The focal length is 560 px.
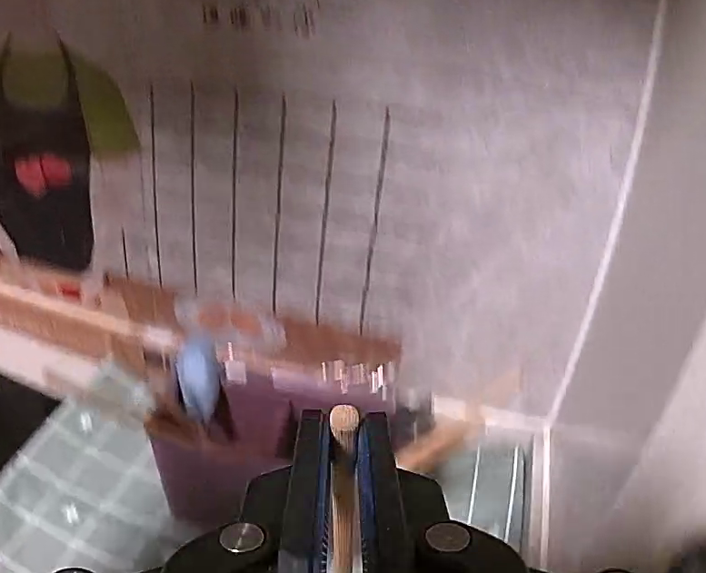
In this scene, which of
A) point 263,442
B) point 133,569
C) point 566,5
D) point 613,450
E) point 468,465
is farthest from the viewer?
point 468,465

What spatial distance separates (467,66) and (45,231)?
462 millimetres

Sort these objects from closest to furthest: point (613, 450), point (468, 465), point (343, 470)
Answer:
1. point (343, 470)
2. point (613, 450)
3. point (468, 465)

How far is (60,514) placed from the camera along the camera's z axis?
407 millimetres

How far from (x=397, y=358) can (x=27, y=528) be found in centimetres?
36.5

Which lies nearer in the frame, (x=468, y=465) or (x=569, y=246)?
(x=569, y=246)

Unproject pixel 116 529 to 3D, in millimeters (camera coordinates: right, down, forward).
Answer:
(-197, 205, 407)

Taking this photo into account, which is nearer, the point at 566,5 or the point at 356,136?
the point at 566,5

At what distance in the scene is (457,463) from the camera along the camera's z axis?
0.50m

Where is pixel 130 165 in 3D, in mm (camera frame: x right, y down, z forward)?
(-204, -111, 477)

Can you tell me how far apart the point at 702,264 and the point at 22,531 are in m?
0.52

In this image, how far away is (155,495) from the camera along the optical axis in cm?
44.8

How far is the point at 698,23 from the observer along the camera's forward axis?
0.25 m

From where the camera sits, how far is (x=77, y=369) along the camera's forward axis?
22.55 inches

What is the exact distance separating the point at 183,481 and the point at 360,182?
270 mm

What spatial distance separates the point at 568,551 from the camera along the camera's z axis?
1.052 feet

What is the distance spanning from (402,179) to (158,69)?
0.23 m

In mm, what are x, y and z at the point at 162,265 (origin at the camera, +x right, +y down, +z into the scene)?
(-185, -20, 520)

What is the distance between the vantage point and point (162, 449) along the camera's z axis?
1.253 ft

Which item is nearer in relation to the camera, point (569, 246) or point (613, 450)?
point (613, 450)

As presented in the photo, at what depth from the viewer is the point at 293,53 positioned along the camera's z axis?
1.294ft

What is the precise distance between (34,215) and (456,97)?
1.497 feet

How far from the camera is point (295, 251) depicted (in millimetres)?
476
